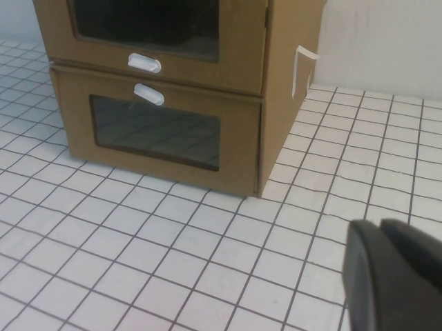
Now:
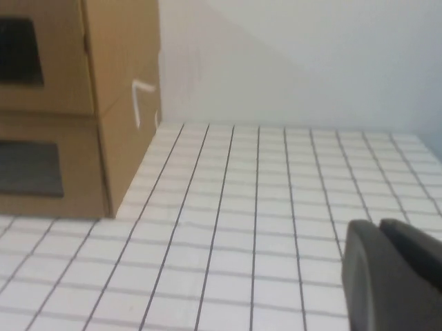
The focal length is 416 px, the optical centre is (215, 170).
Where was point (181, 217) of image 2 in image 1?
[327, 205]
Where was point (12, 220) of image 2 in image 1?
[172, 185]
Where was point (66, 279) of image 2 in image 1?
[217, 257]
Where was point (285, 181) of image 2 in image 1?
out of view
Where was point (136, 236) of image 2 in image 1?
[281, 221]
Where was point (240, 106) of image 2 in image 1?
[405, 73]
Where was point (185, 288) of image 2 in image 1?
[328, 290]
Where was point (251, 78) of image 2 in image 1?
[425, 44]
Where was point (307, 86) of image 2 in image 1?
out of view
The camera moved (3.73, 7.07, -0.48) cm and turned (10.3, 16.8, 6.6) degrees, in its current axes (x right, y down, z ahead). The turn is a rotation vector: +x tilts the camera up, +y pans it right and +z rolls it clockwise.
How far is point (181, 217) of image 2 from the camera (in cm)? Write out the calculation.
Same point in image 1: (327, 205)
Lens distortion: small
With the camera's turn undone = (327, 205) rotated by (-10.3, -16.8, -6.6) degrees = (211, 274)
Parallax in y = 274 - 217 = 57 px
Pixels from centre = 274 - 170 = 104 px
Depth = (focal length · move down - pixels from centre · move ahead) / parallax = (416 · 7.07 - 104 · (-0.48)) / 57 = (2941.12 - (-49.92)) / 57 = 2991.04 / 57 = 52.5 cm
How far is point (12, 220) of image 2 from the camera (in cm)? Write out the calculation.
Same point in image 1: (172, 185)
Lens distortion: small
With the camera's turn undone = (172, 185) rotated by (-10.3, -16.8, -6.6) degrees = (45, 279)
Parallax in y = 279 - 220 = 59 px
Pixels from centre = 279 - 170 = 109 px
Depth = (focal length · move down - pixels from centre · move ahead) / parallax = (416 · 7.07 - 109 · (-0.48)) / 59 = (2941.12 - (-52.32)) / 59 = 2993.44 / 59 = 50.7 cm
